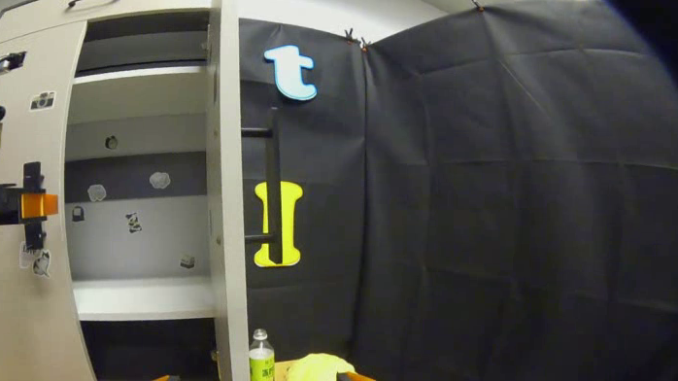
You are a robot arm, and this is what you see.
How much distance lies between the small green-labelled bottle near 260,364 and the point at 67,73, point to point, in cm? 76 centimeters
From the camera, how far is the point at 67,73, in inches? 13 inches
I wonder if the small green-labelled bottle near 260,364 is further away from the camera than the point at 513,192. no
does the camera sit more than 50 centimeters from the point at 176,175 yes
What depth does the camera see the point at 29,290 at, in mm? 264 millimeters
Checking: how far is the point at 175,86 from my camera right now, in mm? 505 millimeters
